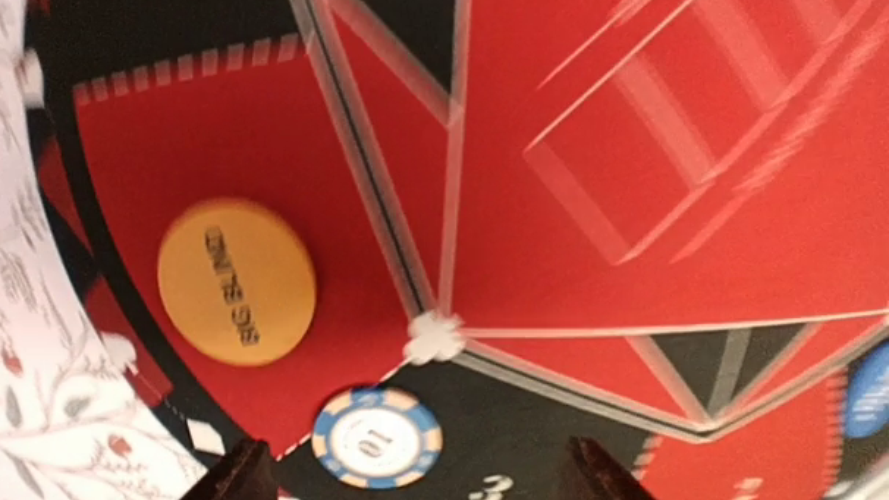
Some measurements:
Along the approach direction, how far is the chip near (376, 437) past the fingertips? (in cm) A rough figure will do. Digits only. 4
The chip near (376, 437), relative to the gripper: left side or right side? left
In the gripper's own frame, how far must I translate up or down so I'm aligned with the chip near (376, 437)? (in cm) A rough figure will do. down by 4
